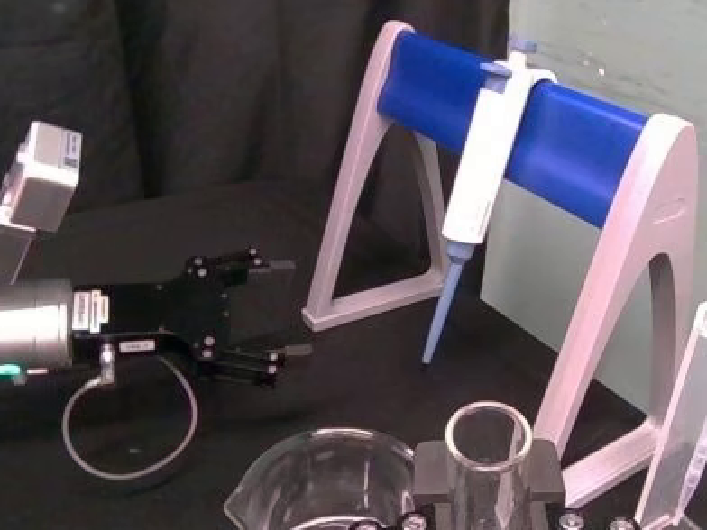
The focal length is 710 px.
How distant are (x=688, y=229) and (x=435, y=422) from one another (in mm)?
253

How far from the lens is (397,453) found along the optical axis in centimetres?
36.9

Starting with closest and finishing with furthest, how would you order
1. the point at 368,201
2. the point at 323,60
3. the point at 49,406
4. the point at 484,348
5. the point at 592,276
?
the point at 592,276
the point at 49,406
the point at 484,348
the point at 323,60
the point at 368,201

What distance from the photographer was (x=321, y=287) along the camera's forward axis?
2.163 ft

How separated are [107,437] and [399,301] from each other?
0.959 feet

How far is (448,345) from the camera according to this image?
65.5 centimetres

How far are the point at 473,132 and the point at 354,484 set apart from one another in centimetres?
22.7

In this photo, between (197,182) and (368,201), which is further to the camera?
(368,201)

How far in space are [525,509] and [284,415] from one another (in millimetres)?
441

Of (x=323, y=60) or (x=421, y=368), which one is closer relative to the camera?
(x=421, y=368)

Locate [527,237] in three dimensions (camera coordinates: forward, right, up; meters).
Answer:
(1.062, 0.266, 0.043)

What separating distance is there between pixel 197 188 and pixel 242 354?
510mm

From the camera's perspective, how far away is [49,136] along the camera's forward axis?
37.2 centimetres

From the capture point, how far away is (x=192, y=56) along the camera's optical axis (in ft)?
2.811

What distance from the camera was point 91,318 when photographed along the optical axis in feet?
1.528

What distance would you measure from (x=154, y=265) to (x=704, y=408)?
1.845 feet

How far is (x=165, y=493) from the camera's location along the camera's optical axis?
0.497m

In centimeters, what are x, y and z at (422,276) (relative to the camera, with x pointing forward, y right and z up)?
(73.7, 7.3, -1.2)

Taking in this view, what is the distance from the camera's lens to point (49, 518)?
48.0 cm

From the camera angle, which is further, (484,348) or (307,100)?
(307,100)

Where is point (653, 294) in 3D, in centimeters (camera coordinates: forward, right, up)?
(45.2, 19.9, -2.0)

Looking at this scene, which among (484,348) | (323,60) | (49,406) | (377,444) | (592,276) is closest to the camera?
(377,444)

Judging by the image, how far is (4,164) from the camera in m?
0.815
